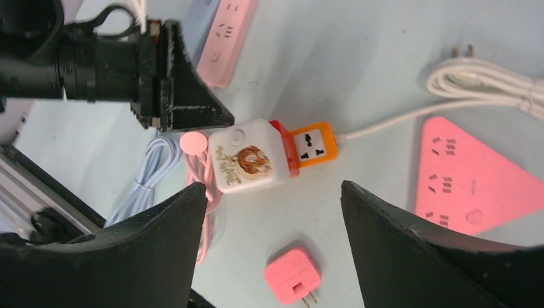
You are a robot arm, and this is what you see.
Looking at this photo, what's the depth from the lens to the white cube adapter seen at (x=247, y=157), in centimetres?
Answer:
Somewhere near 23.1 centimetres.
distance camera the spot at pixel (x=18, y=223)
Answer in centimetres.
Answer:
48.6 centimetres or so.
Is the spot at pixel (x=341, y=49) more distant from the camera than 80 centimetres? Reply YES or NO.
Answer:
NO.
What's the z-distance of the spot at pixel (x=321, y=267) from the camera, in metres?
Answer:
Roughly 0.361 metres from the viewpoint.
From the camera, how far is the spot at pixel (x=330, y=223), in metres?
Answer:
Somewhere near 0.362 metres.
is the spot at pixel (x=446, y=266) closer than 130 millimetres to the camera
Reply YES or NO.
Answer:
YES.
